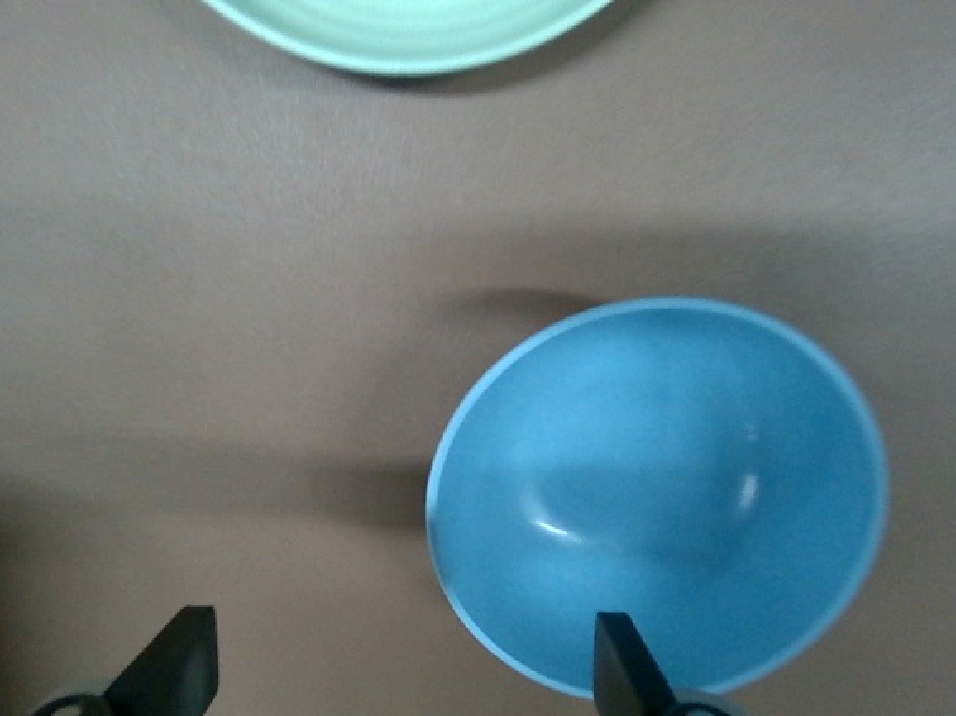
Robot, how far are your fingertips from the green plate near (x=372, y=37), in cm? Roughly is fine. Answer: approx 18 cm
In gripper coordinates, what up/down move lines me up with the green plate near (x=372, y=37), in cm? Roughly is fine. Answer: Move 17 cm up.
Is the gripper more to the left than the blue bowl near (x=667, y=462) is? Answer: Yes
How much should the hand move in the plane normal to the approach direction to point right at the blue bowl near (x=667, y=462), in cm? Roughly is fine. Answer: Move 9 cm right and 3 cm up.
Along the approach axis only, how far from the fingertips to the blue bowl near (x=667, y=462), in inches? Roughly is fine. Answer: Close to 3 in.
